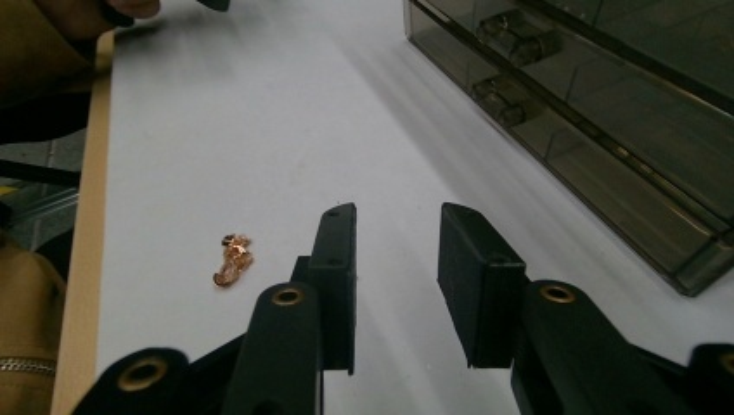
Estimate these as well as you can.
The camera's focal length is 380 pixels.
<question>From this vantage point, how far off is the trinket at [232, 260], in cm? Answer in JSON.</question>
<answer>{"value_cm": 18.3}</answer>
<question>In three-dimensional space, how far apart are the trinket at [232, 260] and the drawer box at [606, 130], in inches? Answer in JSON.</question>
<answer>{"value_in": 6.8}</answer>
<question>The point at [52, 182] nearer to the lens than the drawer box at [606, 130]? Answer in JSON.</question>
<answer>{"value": false}</answer>
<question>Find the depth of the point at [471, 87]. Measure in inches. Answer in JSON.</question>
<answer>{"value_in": 8.0}</answer>
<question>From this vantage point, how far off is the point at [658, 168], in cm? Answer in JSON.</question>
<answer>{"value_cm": 13.1}</answer>
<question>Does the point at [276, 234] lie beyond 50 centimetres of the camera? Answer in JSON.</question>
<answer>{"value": false}</answer>
